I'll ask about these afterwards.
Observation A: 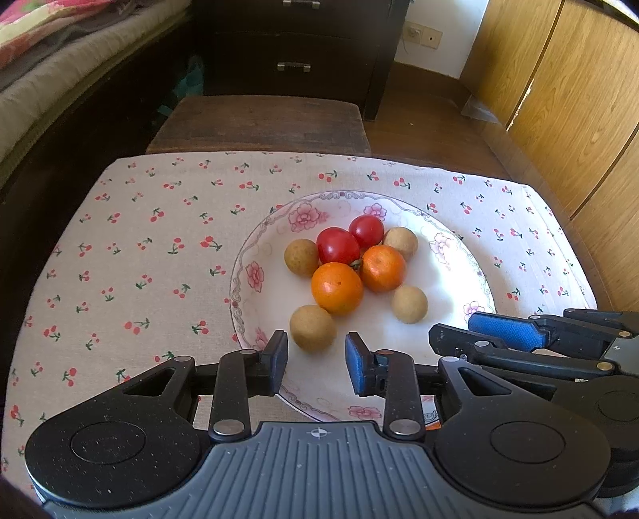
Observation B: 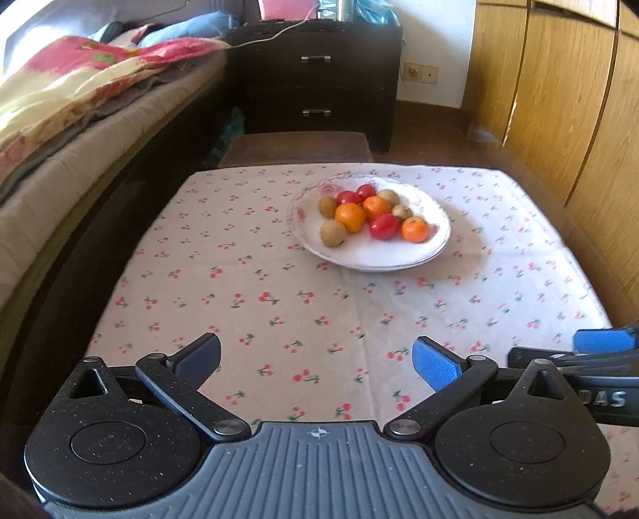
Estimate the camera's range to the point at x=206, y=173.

48.4cm

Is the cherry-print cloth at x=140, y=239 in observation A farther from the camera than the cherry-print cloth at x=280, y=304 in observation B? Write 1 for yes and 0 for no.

0

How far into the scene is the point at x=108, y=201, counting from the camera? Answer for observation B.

31.7cm

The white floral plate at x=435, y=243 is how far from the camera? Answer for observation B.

31.0cm

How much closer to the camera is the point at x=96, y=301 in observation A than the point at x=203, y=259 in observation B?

13.5cm

